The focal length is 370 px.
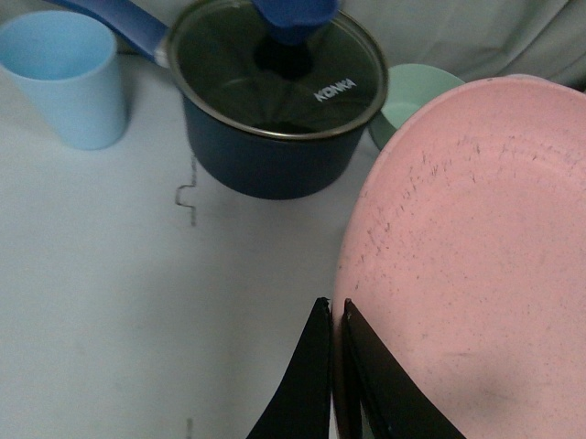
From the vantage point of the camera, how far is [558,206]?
167 mm

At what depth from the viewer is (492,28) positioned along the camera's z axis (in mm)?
369

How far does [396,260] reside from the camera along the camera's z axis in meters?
0.131

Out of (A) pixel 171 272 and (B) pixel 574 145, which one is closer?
(B) pixel 574 145

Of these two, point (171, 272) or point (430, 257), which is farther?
point (171, 272)

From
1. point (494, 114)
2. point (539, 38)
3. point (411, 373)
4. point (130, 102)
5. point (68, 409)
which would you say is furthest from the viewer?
point (539, 38)

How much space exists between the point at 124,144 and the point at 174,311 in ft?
0.535

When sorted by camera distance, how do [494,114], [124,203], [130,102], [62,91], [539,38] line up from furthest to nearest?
[539,38] → [130,102] → [124,203] → [62,91] → [494,114]

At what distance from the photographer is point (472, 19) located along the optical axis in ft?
1.171

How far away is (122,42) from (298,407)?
32.4 cm

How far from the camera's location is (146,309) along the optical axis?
0.257m

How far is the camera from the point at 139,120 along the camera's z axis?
0.339 m

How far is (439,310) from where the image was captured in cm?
13.1

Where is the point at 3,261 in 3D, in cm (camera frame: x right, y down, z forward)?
(-20.7, 2.6, 25.9)

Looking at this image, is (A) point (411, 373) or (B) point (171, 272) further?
(B) point (171, 272)

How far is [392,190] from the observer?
0.135 meters

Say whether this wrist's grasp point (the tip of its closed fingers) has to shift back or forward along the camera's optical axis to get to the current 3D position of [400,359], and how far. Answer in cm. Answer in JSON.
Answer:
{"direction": "forward", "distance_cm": 1.9}

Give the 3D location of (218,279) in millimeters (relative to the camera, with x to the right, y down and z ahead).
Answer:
(-56, 41, 276)

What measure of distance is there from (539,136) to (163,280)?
24.7 cm

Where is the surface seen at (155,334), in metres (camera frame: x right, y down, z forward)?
(-0.094, 0.075, 0.249)

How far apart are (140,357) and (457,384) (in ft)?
0.650

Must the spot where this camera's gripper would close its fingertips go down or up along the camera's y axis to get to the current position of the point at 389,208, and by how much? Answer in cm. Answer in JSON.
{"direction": "up", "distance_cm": 2.7}

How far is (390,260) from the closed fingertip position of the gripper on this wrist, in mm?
39

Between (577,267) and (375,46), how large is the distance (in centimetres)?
22.7

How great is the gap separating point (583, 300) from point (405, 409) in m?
0.138

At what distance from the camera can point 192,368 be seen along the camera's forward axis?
24.2cm

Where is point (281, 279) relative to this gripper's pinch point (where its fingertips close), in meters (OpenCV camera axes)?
(-0.018, 0.021, 0.183)
